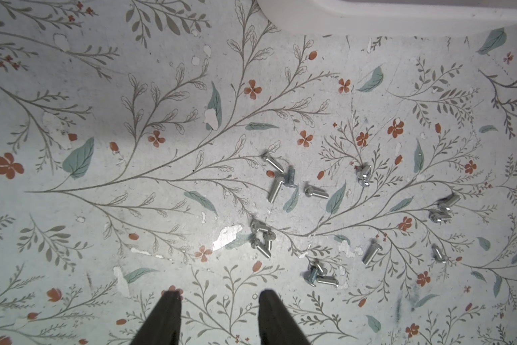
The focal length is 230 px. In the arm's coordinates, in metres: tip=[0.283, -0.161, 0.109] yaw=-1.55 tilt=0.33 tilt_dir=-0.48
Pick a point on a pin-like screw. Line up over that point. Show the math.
Pin-like screw: pixel (269, 160)
Spot straight below the gripper: (205, 214)
Error right in the picture ~ 0.055 m
Error up in the picture ~ 0.044 m
Picture right, in the arm's axes = (cos(yaw), sin(yaw)) = (cos(-1.55), sin(-1.55)) = (0.021, -1.000)
Picture up, in the arm's axes = (-sin(yaw), cos(yaw)) = (1.000, 0.021)
Move = error right * picture right + error up * picture up = 0.055 * (0.021, -1.000) + 0.044 * (1.000, 0.021) = (0.045, -0.054) m
Target = tip + move = (0.283, -0.161) + (0.045, -0.054) = (0.328, -0.215) m
Distance to move = sqrt(0.045**2 + (-0.054)**2) = 0.070 m
Lined up before moving (within 0.02 m)? 0.070 >= 0.02, so no
